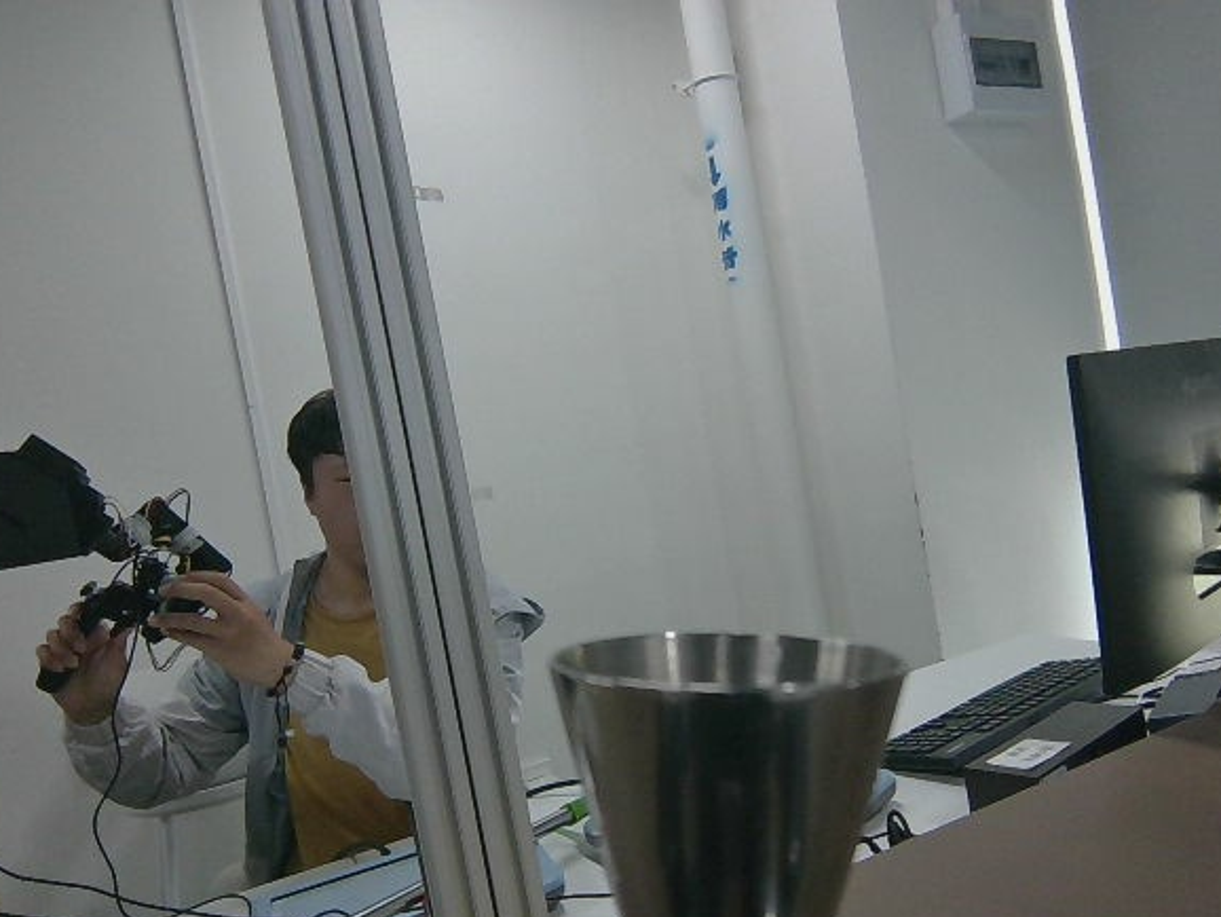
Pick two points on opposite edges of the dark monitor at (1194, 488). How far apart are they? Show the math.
True size ≈ 31.6 cm
Opposite edges: (1178, 342), (1212, 638)
Apparent size = sqrt((1212 - 1178)^2 + (638 - 342)^2) = 298 px
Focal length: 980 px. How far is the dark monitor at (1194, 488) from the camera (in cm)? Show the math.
Depth = focal length * true size / apparent size = 980 * 31.6 / 298 = 103.9 cm
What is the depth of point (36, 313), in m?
2.146
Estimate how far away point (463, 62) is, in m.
2.615
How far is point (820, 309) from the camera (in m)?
2.518
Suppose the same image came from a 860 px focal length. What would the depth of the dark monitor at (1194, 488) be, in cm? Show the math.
Depth = focal length * true size / apparent size = 860 * 31.6 / 298 = 91.2 cm
